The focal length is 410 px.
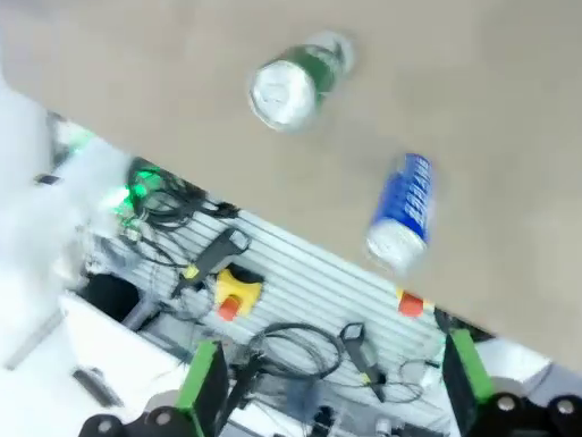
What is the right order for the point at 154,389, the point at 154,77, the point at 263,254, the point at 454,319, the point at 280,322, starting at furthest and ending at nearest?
the point at 154,389, the point at 280,322, the point at 263,254, the point at 454,319, the point at 154,77

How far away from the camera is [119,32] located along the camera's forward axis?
43.6 centimetres

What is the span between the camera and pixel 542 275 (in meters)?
0.42

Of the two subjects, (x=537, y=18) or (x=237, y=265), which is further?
(x=237, y=265)

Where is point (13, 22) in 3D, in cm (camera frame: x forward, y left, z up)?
(48.3, 43.6, 30.2)

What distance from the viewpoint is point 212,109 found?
457mm

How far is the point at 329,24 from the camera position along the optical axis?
0.35 meters

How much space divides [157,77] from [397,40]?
283 millimetres

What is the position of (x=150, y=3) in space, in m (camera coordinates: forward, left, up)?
(0.402, 0.161, 0.240)

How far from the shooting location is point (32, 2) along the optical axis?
0.45m

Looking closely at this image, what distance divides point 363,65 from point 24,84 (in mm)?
546

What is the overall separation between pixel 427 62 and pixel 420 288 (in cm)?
28.7

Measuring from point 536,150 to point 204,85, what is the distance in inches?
14.15

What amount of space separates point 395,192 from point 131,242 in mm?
659

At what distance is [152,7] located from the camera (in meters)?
0.40

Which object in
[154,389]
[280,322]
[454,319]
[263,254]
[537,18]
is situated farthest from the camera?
[154,389]

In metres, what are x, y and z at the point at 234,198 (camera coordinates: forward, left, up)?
(0.526, 0.073, 0.026)

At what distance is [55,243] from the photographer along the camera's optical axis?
588 mm

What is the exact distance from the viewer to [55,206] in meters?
0.60

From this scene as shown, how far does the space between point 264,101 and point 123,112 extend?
0.31 metres

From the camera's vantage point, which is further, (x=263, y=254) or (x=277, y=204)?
(x=263, y=254)

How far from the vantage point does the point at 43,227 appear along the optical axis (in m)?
0.57

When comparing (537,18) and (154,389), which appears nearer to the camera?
(537,18)
